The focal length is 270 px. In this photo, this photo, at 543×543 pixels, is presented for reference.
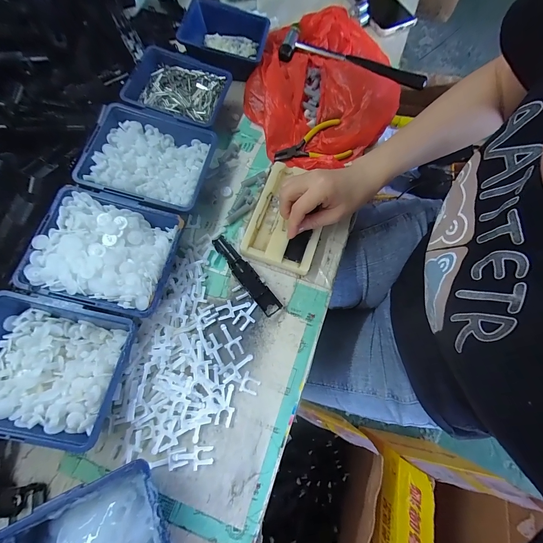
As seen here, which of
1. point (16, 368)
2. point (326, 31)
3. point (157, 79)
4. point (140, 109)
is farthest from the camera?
point (326, 31)

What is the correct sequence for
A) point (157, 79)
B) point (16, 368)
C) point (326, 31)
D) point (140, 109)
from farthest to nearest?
point (326, 31) → point (157, 79) → point (140, 109) → point (16, 368)

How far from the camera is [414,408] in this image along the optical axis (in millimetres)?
388

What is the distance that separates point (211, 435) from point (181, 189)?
0.947 ft

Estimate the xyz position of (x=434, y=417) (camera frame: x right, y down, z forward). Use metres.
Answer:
(0.229, 0.204, 0.385)

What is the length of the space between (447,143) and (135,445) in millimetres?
501

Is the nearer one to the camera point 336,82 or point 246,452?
point 246,452

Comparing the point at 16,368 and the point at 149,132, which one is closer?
the point at 16,368

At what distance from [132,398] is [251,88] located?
44.1 centimetres

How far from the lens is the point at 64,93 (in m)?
0.38

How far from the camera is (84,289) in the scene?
0.925ft

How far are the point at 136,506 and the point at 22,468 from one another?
13.3 centimetres

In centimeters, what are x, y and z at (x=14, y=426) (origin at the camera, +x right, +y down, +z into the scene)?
(-23.2, 14.0, 24.9)

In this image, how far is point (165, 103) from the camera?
0.38m

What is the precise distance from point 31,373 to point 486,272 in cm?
41.8

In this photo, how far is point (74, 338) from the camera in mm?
299

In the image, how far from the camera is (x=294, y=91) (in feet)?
1.38

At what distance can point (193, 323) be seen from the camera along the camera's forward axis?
1.064 ft

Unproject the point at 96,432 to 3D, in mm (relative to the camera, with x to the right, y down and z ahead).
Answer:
(-164, 151, 257)

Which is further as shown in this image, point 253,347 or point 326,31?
point 326,31

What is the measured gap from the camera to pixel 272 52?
445 mm

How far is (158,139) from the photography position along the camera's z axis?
36.1 centimetres

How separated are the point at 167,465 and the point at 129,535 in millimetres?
55
